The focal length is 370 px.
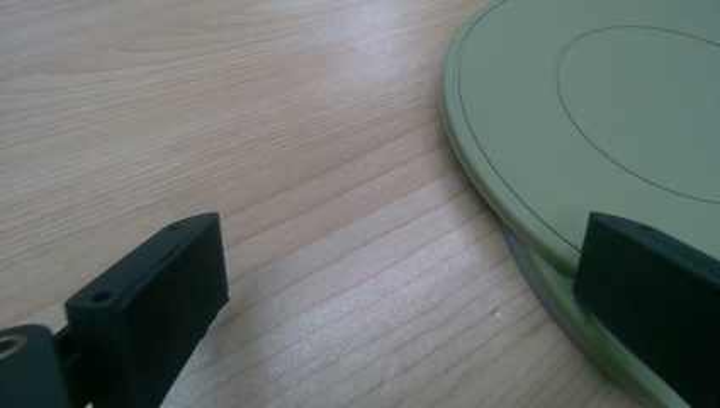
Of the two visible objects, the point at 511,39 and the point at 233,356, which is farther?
the point at 511,39

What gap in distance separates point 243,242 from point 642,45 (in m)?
0.168

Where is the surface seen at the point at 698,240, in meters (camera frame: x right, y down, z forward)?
(0.089, 0.010, 0.095)

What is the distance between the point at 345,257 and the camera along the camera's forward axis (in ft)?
0.373

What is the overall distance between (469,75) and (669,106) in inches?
2.68

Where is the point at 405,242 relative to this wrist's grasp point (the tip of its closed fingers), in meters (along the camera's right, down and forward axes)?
(0.004, 0.006, 0.004)

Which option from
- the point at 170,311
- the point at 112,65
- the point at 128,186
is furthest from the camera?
the point at 112,65

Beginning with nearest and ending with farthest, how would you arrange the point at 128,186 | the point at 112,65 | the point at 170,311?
the point at 170,311 < the point at 128,186 < the point at 112,65

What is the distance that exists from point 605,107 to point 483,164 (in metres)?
0.053

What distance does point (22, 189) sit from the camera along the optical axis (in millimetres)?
122

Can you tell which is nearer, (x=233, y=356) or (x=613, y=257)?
(x=613, y=257)

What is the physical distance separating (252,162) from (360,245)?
5.0cm

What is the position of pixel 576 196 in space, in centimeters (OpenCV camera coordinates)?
(6.0, -0.2, 10.0)

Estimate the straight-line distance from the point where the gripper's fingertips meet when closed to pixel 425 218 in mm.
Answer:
14

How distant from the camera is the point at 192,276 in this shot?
2.82 inches

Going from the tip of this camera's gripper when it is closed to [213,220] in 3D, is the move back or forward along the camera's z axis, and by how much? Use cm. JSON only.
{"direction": "back", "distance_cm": 3.4}

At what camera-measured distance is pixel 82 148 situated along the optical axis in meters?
0.131

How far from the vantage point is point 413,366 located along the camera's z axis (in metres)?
0.099

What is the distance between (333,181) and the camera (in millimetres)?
127

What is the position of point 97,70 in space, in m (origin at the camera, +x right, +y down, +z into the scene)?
(-0.108, -0.055, 0.151)

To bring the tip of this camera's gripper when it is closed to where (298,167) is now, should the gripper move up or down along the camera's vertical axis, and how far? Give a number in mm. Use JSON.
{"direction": "up", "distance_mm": 19}

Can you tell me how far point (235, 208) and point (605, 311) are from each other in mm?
106

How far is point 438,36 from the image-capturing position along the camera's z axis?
16.8 cm

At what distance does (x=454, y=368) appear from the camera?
99 mm

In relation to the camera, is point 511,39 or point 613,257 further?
point 511,39

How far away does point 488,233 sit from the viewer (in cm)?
11.9
